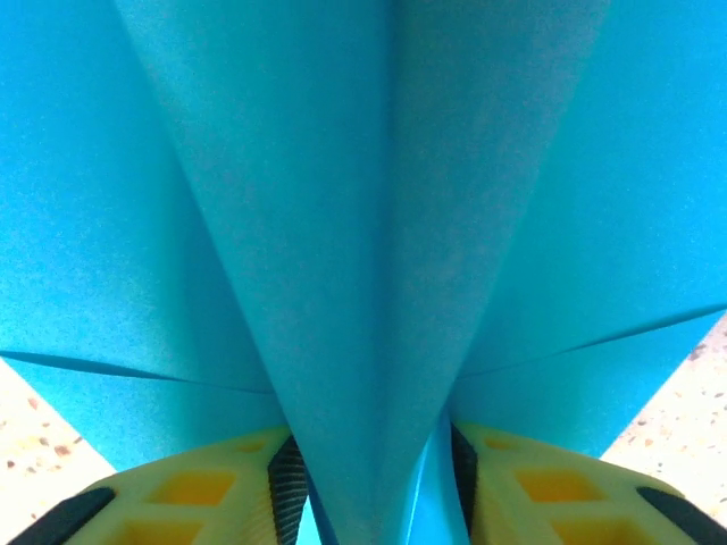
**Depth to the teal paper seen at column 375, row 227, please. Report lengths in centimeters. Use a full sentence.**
In camera coordinates, the teal paper seen at column 375, row 227 has a depth of 6.1 cm.

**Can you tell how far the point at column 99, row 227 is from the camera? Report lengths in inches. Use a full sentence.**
The distance from the camera to the point at column 99, row 227 is 2.9 in.

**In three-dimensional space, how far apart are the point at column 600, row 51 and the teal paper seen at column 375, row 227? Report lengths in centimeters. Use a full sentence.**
The vector from the point at column 600, row 51 to the teal paper seen at column 375, row 227 has a length of 3.8 cm.

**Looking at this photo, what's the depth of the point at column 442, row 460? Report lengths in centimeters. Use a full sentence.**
The range from the camera to the point at column 442, row 460 is 9.0 cm.

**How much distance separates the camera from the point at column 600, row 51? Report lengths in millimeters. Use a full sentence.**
From the viewpoint of this photo, the point at column 600, row 51 is 59 mm away.

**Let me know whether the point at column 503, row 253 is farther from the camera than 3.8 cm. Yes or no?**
Yes

